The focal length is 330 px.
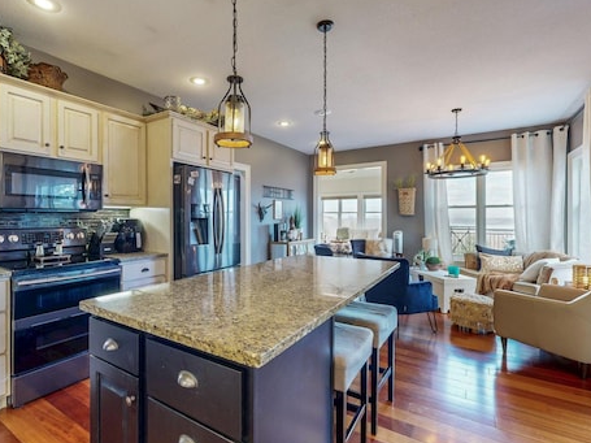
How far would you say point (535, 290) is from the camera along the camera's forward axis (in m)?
3.91

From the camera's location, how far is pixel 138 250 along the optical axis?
308cm

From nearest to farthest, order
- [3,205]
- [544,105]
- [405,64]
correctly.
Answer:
[3,205], [405,64], [544,105]

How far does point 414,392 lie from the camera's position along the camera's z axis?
8.29ft

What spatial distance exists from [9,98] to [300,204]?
17.1ft

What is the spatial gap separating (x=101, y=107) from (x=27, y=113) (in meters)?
0.60

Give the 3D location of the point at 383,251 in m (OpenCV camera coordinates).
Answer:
(1.45, 0.51, 5.86)

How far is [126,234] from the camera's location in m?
2.98

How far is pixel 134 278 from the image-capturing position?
2.72 meters

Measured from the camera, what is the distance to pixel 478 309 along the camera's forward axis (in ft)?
12.1

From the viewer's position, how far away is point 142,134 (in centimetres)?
304

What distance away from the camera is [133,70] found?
9.35ft

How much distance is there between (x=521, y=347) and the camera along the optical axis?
3490 mm

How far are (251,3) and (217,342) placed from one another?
2.09 metres

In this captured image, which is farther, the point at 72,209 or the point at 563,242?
the point at 563,242

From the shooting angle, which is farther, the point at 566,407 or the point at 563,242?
the point at 563,242

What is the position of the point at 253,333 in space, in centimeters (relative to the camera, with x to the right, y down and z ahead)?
(-13, 33, 96)

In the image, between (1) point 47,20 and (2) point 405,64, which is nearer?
(1) point 47,20

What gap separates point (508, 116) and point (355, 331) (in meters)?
4.47

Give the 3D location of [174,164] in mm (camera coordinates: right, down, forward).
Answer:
(-1162, -542, 2968)

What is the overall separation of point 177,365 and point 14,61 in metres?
2.56

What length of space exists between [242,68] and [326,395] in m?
2.69

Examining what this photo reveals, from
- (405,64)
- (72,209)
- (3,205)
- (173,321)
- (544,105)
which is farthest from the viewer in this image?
(544,105)
